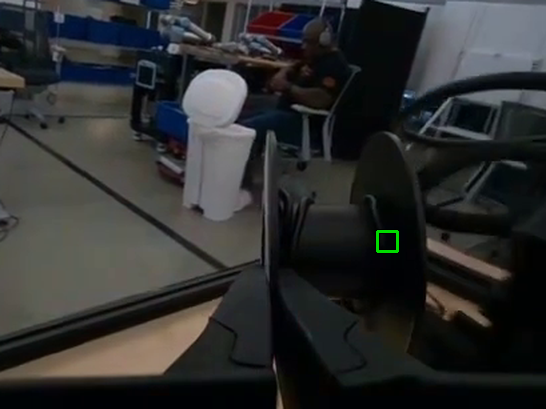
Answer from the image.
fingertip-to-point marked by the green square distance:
44 millimeters
